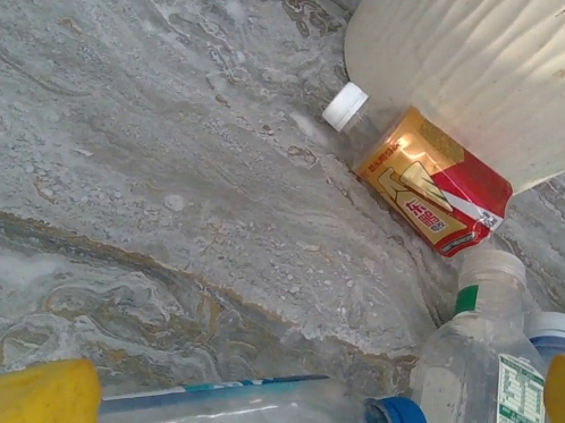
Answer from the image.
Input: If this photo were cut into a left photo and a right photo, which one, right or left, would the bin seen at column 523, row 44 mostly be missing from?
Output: Left.
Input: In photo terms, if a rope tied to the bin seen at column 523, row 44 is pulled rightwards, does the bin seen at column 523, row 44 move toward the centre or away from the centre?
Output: Away from the centre.
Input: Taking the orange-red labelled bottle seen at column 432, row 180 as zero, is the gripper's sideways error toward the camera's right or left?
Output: Left.
